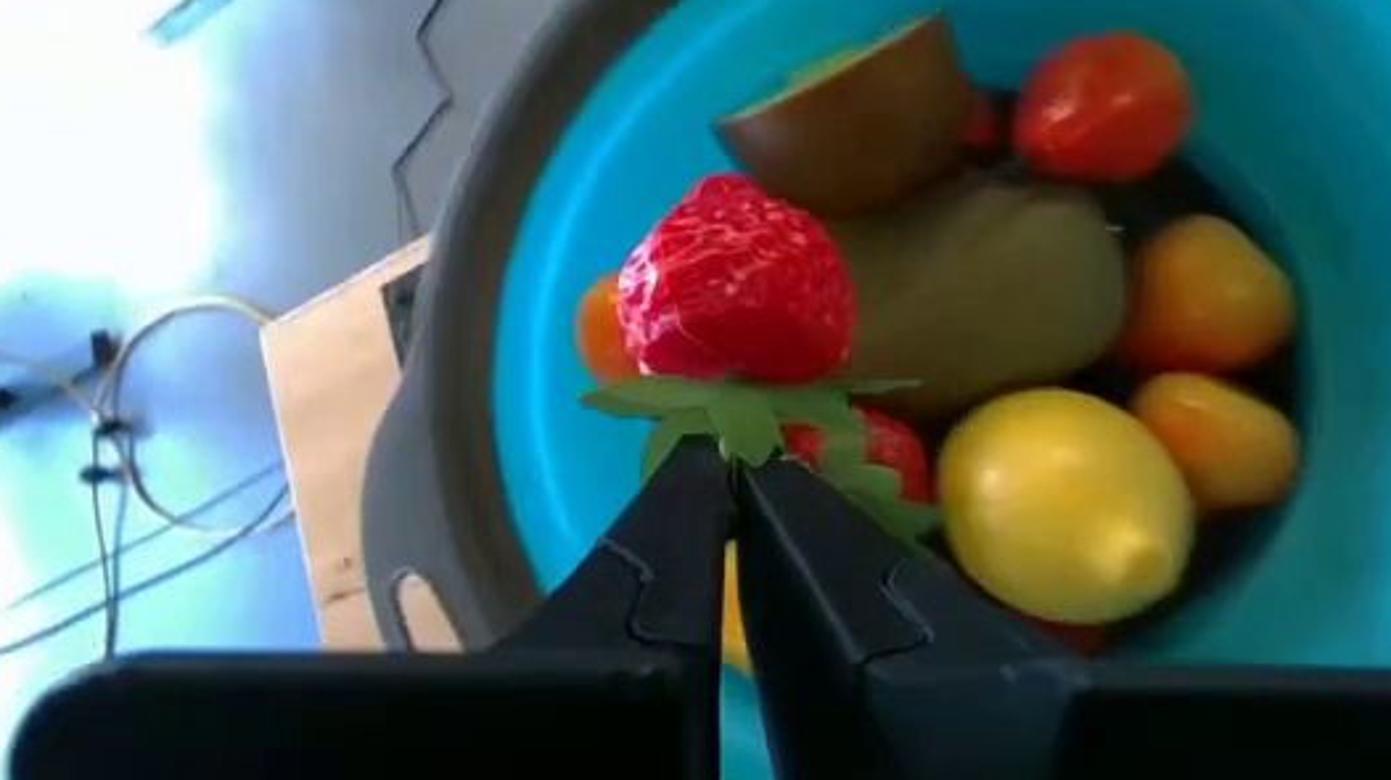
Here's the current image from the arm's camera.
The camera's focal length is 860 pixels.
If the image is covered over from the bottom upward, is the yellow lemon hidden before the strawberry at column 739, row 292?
Yes.
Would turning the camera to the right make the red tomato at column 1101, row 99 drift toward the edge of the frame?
No.
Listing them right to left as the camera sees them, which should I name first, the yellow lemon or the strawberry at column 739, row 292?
The yellow lemon.
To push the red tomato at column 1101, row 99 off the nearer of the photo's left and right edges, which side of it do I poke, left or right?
Left.
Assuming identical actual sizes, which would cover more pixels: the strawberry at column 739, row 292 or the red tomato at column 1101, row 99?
The strawberry.
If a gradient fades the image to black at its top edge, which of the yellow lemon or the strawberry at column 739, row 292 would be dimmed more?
The strawberry.
